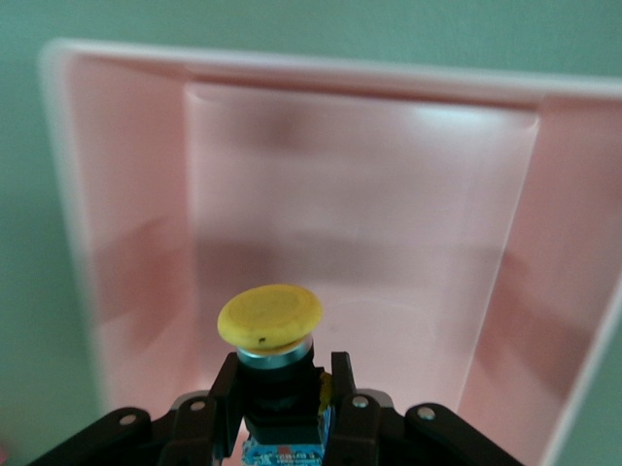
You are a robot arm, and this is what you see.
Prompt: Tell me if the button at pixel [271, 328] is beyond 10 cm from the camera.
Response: Yes.

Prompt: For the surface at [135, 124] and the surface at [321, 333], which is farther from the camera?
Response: surface at [321, 333]

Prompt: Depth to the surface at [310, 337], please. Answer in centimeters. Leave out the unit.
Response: 14.2

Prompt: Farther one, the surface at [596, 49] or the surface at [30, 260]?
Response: surface at [30, 260]

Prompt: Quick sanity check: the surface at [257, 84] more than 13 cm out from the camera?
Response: Yes.

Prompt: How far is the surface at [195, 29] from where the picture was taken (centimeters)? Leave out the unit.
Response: 23.1

